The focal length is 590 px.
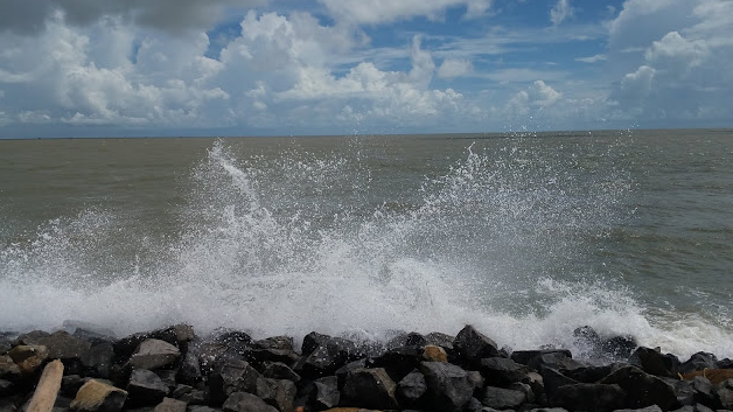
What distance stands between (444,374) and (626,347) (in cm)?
386

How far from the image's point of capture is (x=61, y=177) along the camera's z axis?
35636 millimetres

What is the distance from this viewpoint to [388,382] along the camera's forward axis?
21.9ft

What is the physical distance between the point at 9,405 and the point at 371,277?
6225 millimetres

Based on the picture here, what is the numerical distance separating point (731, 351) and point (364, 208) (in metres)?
14.3

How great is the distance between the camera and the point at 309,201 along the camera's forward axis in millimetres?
23619

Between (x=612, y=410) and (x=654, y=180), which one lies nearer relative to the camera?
(x=612, y=410)

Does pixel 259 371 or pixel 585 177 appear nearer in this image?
pixel 259 371

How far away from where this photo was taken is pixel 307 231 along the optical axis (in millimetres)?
16928

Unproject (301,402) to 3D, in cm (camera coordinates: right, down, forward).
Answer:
(-74, 224, 678)

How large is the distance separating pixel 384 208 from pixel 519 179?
43.1 feet

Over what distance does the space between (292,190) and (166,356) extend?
19.8 meters

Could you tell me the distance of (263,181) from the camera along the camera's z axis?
3134 centimetres

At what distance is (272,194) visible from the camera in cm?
2611

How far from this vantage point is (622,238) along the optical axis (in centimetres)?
1692

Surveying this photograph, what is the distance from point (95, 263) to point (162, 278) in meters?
2.91

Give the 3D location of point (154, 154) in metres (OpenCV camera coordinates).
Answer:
(-24.76, -6.00, 69.48)

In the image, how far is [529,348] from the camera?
9.11 m

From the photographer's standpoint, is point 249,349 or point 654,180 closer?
point 249,349

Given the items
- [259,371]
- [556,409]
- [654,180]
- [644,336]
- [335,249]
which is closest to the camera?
[556,409]

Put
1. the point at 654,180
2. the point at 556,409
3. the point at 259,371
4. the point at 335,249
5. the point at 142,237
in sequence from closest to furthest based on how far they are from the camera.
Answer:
1. the point at 556,409
2. the point at 259,371
3. the point at 335,249
4. the point at 142,237
5. the point at 654,180

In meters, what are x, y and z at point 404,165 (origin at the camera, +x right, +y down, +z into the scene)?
(3.00, -3.23, 46.96)

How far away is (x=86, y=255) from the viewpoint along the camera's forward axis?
1419 cm
